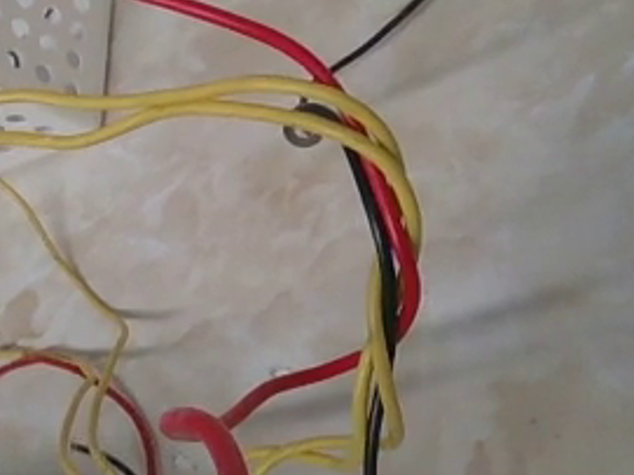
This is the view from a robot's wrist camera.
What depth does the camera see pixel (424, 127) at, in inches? 12.2 inches.
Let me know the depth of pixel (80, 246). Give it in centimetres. 39.9 centimetres.
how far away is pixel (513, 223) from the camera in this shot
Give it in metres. 0.282 metres.
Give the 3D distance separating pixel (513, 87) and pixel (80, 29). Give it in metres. 0.210 metres.
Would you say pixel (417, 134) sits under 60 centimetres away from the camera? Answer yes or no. Yes.
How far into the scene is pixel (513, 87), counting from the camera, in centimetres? 29.5 centimetres.
